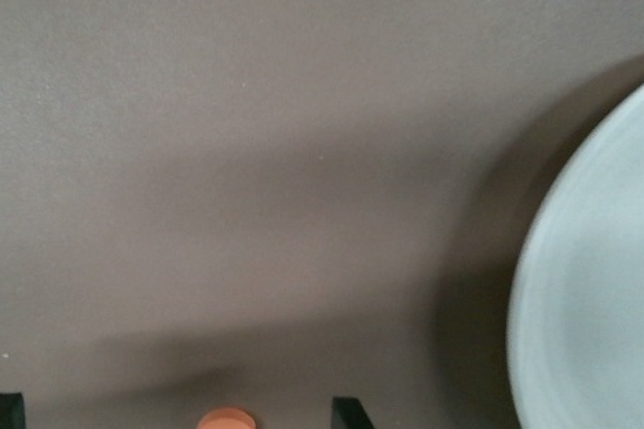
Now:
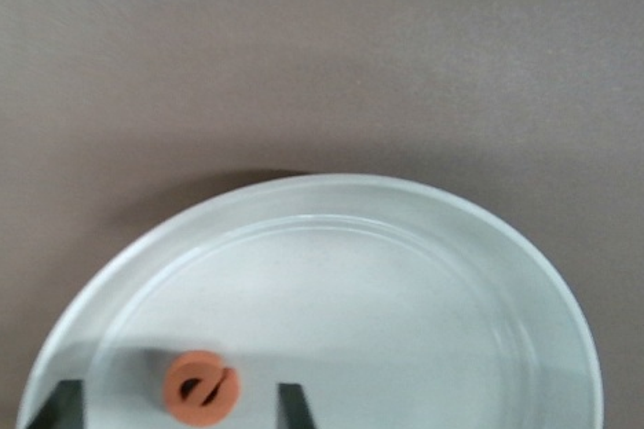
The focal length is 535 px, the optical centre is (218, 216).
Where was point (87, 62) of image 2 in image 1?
[462, 6]
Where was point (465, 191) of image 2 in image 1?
out of view
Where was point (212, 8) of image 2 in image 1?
out of view
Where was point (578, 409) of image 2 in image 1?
out of view
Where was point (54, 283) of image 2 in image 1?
[472, 222]
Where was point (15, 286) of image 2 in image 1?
[436, 235]
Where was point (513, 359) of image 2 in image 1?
out of view
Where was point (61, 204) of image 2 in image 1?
[464, 144]
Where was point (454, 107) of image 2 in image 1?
out of view
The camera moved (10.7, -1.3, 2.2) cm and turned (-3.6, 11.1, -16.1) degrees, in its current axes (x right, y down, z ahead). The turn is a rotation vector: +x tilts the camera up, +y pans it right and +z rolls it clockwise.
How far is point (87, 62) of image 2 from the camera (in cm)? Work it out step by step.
Match in image 1: (462, 6)
Lens distortion: small
Corrected for the turn = (462, 6) rotated by (3.6, -11.1, 16.1) degrees = (400, 43)
Parallax in x = 400 - 87 = 313 px
Pixels from centre = 400 - 218 = 182 px
Depth = (focal length * move right - pixels from centre * move ahead) / parallax = (535 * 10.7 - 182 * 2.2) / 313 = (5724.5 - 400.4) / 313 = 5324.1 / 313 = 17.0 cm
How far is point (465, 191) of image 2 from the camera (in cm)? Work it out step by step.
Match in image 1: out of view, so can't triangulate
Depth by eye: about 18.8 cm
